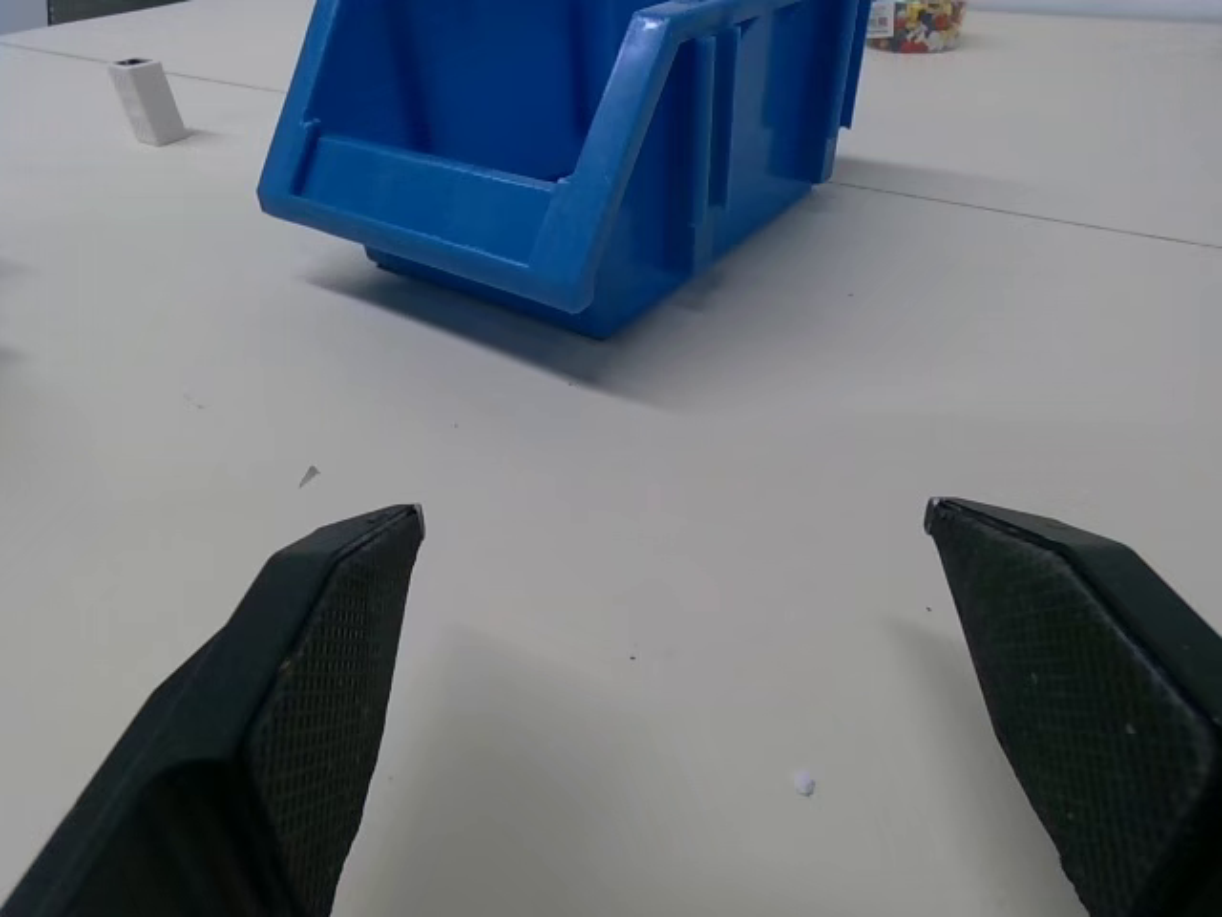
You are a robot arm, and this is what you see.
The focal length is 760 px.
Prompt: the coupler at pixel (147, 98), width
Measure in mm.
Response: 23 mm

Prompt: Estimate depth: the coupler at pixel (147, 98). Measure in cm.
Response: 34.8 cm

